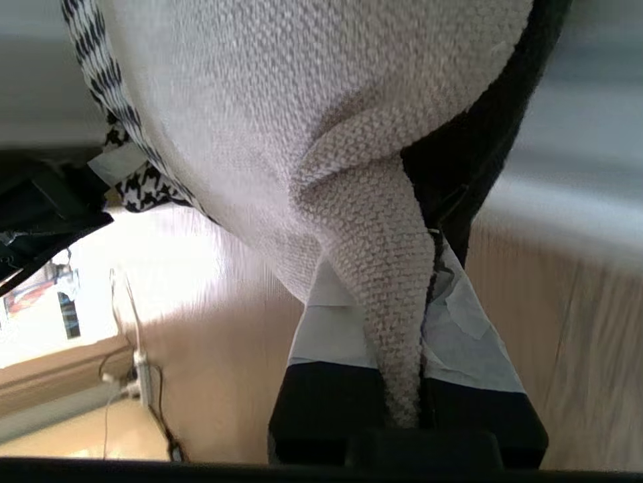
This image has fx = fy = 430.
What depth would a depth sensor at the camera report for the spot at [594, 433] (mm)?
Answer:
256 millimetres
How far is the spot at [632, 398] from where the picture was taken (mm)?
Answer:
233 millimetres
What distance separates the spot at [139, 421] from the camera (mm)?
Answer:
1689 millimetres
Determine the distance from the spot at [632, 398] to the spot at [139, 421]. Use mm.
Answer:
1798 millimetres
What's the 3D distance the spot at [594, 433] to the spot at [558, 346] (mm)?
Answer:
57 millimetres
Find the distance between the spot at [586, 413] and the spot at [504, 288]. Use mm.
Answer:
89 millimetres
